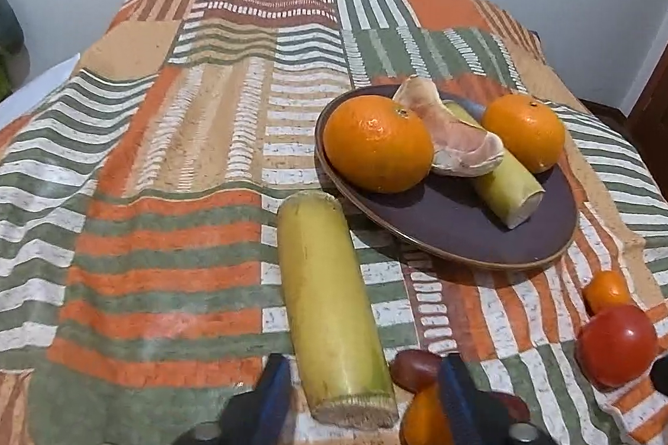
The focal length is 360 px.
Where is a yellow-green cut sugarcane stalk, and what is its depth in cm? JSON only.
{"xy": [341, 362], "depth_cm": 13.3}
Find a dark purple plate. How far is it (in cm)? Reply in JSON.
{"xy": [440, 215], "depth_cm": 21.8}
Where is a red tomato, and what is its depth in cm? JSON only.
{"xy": [618, 343], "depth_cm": 15.9}
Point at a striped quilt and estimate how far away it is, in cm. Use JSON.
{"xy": [94, 290], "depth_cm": 15.3}
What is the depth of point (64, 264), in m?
0.15
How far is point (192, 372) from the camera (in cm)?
14.6
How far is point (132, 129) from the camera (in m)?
0.21
